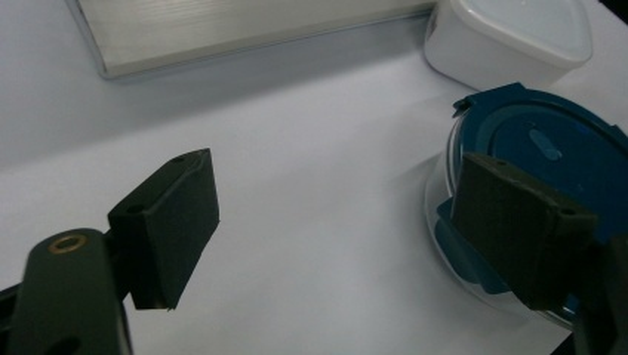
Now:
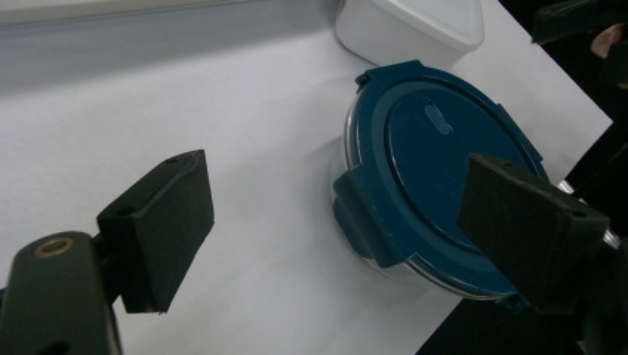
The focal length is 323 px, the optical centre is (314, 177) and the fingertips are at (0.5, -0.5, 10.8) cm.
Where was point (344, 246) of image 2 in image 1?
[440, 267]
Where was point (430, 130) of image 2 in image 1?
[536, 156]
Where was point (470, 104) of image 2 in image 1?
[581, 127]
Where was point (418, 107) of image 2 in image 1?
[522, 131]
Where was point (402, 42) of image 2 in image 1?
[496, 62]
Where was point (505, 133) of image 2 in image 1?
[624, 158]
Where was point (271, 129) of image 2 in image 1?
[366, 151]
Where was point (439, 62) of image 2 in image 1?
[537, 81]
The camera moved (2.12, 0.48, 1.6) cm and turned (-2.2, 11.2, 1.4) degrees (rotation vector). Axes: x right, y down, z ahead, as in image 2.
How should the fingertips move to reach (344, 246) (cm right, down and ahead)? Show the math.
In image 1: (440, 267)
Lens distortion: small
Without the rotation = (440, 267) rotated by (2.2, -11.2, -1.4) degrees = (373, 247)
Disparity in x = 373 - 344 = 29 px
Pixels from centre = 373 - 314 = 59 px
Depth = (focal length × move right - pixels from centre × move ahead) / disparity = (323 × 2.12 - 59 × 1.6) / 29 = (684.76 - 94.4) / 29 = 590.36 / 29 = 20.4 cm
Right of the camera = (x - centre x) × depth / focal length = (344 - 314) × 20.4 / 323 = 1.9 cm
Down from the camera = (y - centre y) × depth / focal length = (246 - 177) × 20.4 / 323 = 4.4 cm
Offset = (right, down, depth) - fingertips = (1.9, 4.4, 20.4) - (0.5, -0.5, 10.8) = (1.4, 4.9, 9.6) cm
Is that point where the fingertips would close? no
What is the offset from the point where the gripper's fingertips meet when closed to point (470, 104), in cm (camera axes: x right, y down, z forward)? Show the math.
In image 1: (581, 127)
Lens distortion: small
Without the rotation = (581, 127) rotated by (2.2, -11.2, -1.4) degrees = (489, 116)
Disparity in x = 489 - 470 = 19 px
Pixels from centre = 489 - 314 = 175 px
Depth = (focal length × move right - pixels from centre × move ahead) / disparity = (323 × 2.12 - 175 × 1.6) / 19 = (684.76 - 280) / 19 = 404.76 / 19 = 21.3 cm
Right of the camera = (x - centre x) × depth / focal length = (470 - 314) × 21.3 / 323 = 10.3 cm
Down from the camera = (y - centre y) × depth / focal length = (104 - 177) × 21.3 / 323 = -4.8 cm
Offset = (right, down, depth) - fingertips = (10.3, -4.8, 21.3) - (0.5, -0.5, 10.8) = (9.8, -4.3, 10.5) cm
Is that point where the fingertips would close? no
